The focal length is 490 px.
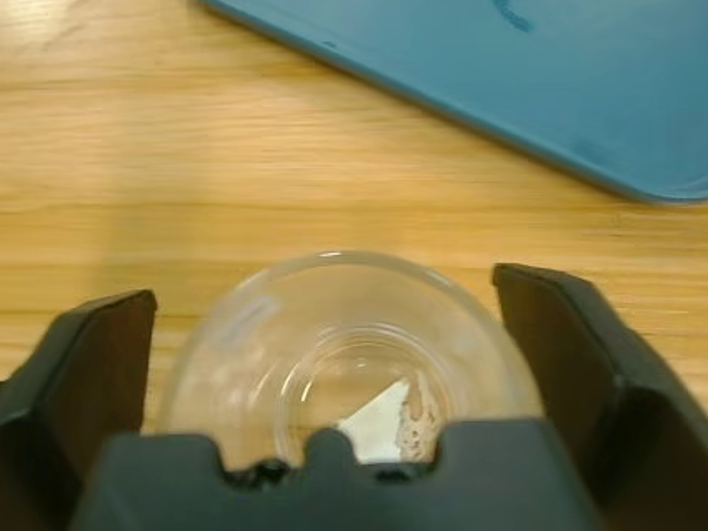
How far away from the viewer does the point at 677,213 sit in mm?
177

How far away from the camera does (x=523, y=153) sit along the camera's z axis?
18.8 cm

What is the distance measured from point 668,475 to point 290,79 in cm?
18.4

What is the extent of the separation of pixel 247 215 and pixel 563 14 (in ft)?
0.455

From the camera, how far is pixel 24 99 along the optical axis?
21.8 cm

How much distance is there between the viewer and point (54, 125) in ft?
0.699

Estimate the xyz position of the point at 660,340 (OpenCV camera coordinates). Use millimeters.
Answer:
(101, 25, 167)

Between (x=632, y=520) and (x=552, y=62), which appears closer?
(x=632, y=520)

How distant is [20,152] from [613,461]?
242 millimetres

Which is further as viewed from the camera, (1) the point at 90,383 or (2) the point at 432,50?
(2) the point at 432,50

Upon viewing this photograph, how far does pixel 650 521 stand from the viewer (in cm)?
7.4

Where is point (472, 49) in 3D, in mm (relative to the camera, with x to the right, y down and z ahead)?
(44, -80, 199)

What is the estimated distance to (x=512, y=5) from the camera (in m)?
0.202

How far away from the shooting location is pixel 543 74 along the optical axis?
194 mm

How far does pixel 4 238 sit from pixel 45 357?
0.157m

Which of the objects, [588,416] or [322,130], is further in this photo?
[322,130]

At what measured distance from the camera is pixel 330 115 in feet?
0.655

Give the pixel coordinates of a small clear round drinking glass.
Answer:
[347,347]
